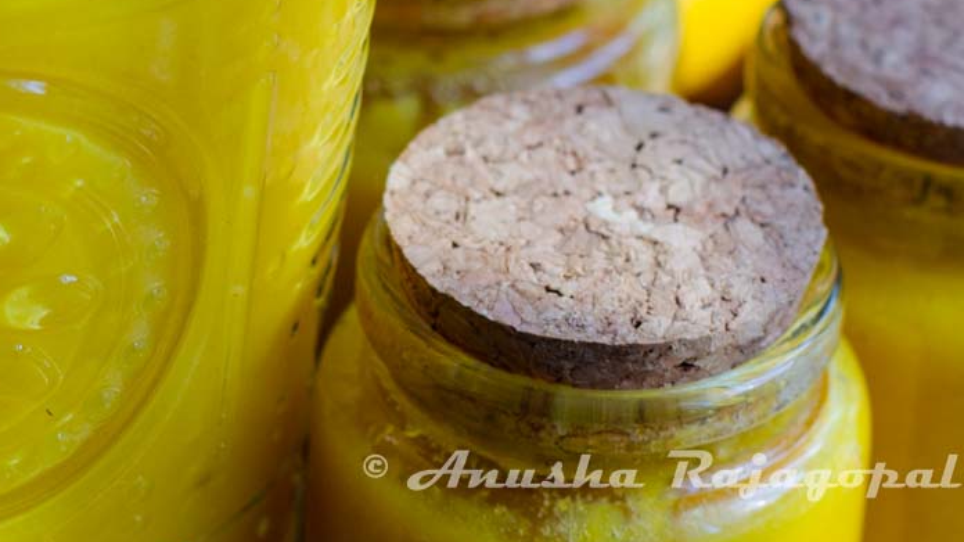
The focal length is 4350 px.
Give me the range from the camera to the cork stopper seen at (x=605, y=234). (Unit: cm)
35.7 centimeters
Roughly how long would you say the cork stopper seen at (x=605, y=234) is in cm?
3.6 centimeters
